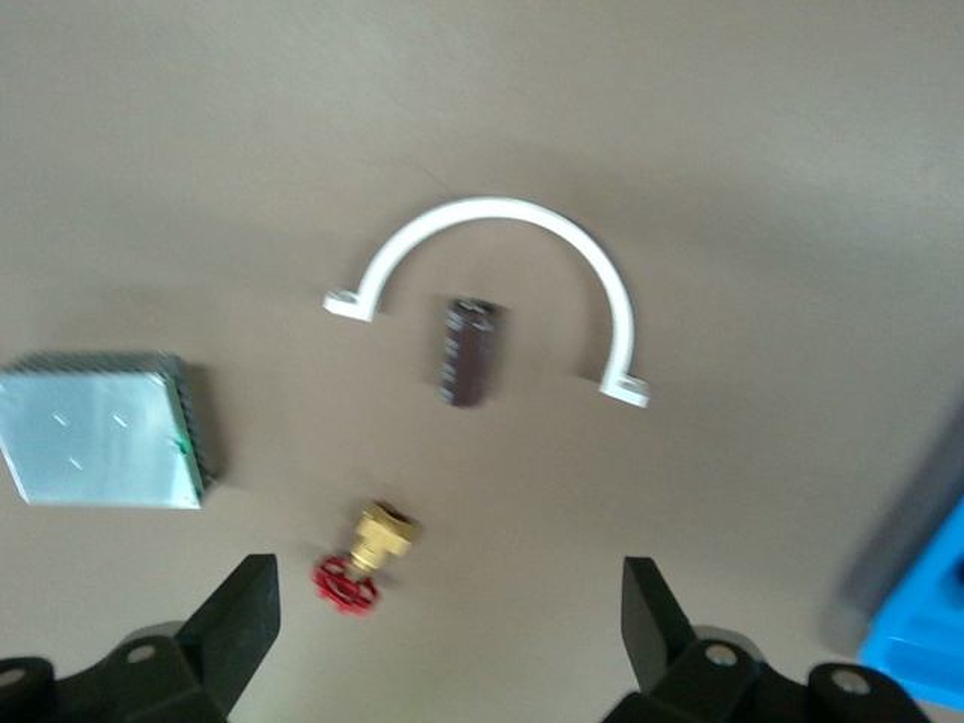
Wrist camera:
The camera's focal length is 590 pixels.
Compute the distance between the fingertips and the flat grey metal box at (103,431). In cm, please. 31.9 cm
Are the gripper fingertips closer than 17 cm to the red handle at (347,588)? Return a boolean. false
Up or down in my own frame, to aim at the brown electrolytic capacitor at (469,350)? up
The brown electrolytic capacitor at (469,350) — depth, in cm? 34.6 cm
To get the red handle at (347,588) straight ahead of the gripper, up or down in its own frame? down
